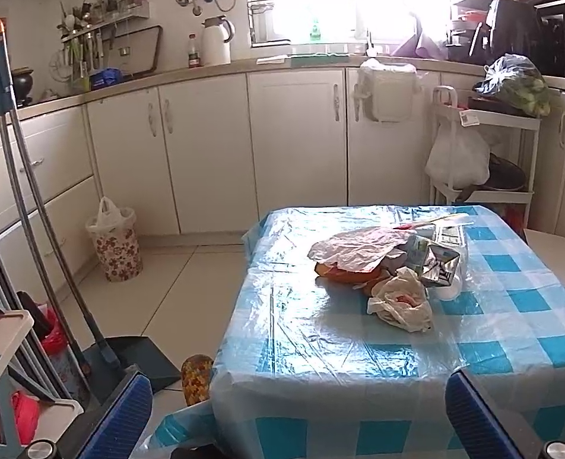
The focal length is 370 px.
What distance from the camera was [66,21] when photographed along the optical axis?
1536 mm

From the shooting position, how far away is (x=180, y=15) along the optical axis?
166.8cm

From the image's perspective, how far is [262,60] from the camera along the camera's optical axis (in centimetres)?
127.1

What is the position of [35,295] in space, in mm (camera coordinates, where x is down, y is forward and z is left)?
(208, 1078, 891)

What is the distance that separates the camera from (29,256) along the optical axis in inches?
41.92

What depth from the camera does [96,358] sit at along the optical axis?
0.840 metres

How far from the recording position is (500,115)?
3.249 ft

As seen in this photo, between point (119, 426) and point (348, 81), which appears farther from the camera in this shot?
point (348, 81)

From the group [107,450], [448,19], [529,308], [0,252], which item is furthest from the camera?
[448,19]

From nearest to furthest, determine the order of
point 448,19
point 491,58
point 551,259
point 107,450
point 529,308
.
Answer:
1. point 107,450
2. point 529,308
3. point 551,259
4. point 491,58
5. point 448,19

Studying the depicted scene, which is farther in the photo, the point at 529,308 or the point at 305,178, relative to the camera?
the point at 305,178

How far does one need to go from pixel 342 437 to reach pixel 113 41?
205.5 cm

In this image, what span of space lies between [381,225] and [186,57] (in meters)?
1.566

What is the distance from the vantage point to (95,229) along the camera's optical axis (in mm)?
1318

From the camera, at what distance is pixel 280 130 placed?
138.2 centimetres

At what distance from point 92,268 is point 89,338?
49.3cm

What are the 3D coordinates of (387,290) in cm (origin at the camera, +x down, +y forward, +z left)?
(7.2, 42.5, -12.8)

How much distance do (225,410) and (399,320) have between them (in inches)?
8.49

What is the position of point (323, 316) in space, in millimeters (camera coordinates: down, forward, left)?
(106, 436, -50)

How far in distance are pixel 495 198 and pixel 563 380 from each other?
3.170 ft

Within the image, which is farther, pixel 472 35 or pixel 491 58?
pixel 472 35

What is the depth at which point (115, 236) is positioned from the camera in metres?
1.341

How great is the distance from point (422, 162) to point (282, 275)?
1.019m
